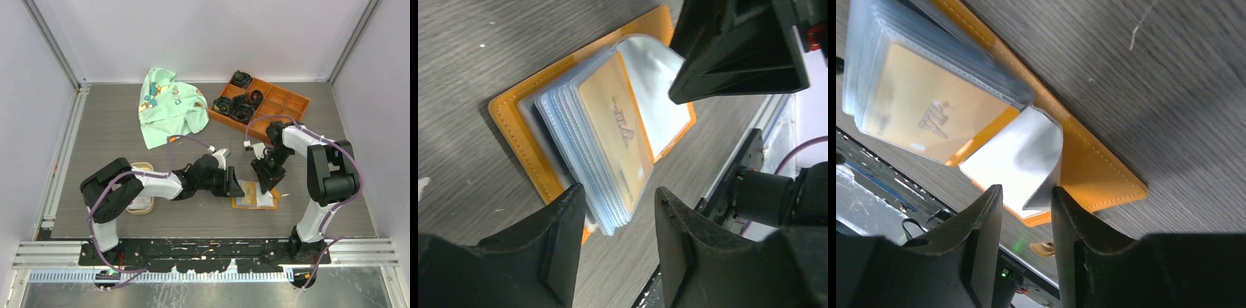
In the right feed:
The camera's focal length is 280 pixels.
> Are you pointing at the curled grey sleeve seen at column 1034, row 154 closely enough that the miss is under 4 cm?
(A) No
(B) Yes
B
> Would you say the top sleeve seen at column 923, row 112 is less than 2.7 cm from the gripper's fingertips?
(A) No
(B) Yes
A
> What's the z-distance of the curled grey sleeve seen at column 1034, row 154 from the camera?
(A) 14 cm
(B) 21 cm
A
